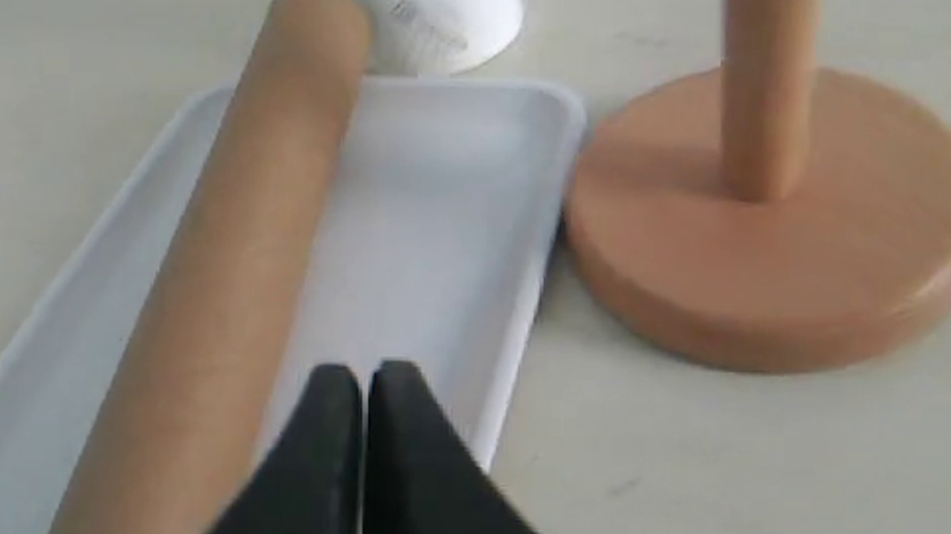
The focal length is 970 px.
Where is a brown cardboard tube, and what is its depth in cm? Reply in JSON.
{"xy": [170, 446], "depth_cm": 27.8}
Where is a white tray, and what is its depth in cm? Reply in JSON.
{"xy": [434, 243], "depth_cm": 37.1}
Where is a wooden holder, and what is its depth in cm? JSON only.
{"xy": [774, 213], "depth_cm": 31.4}
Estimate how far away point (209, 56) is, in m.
0.517
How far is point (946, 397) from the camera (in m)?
0.278
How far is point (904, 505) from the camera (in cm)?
25.9
